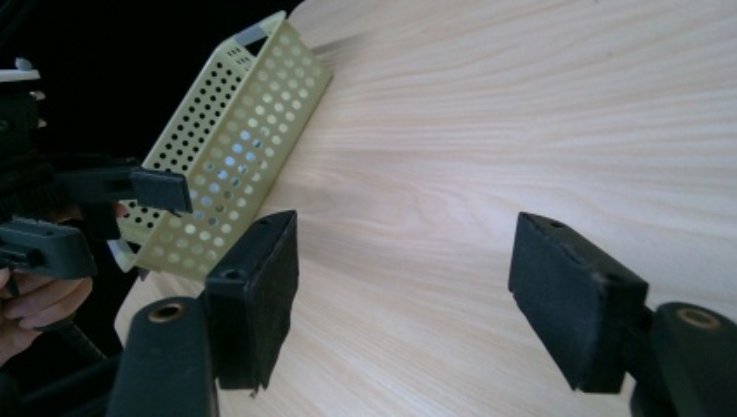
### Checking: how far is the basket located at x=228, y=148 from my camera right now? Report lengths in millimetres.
366 mm

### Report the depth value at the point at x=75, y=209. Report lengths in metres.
0.246 m

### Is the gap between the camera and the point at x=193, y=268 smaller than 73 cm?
yes

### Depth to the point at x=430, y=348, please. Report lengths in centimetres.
19.8 cm

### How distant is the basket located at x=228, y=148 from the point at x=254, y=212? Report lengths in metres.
0.072 m

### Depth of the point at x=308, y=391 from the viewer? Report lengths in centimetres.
24.0 cm

